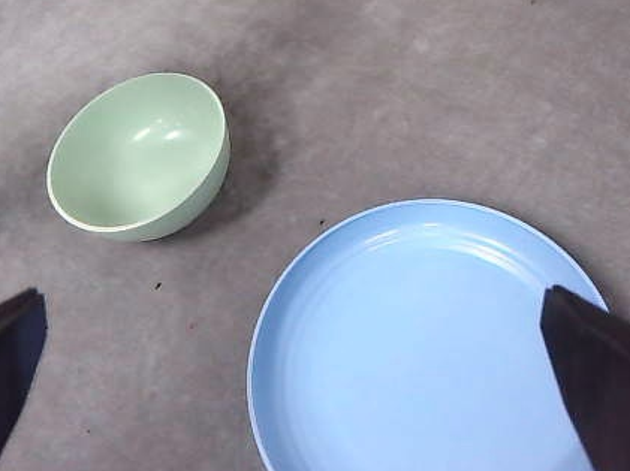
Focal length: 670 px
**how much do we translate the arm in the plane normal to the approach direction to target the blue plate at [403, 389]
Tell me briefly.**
61 mm right and 192 mm down.

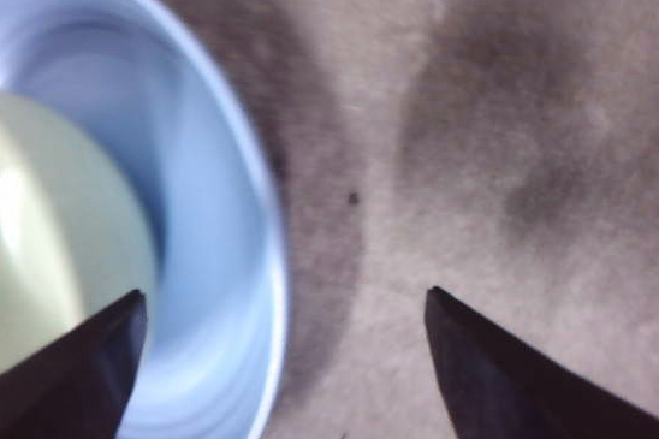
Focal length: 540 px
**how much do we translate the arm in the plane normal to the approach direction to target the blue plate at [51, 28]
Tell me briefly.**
86 mm left and 51 mm up.

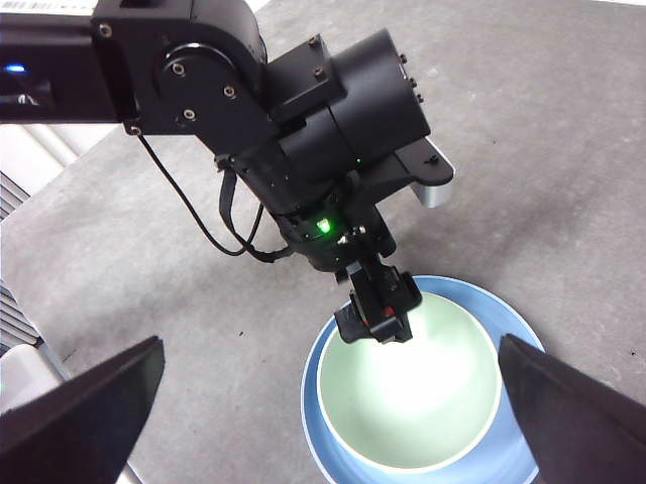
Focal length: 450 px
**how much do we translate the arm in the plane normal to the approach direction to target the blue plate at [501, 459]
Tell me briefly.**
125 mm right and 200 mm down.

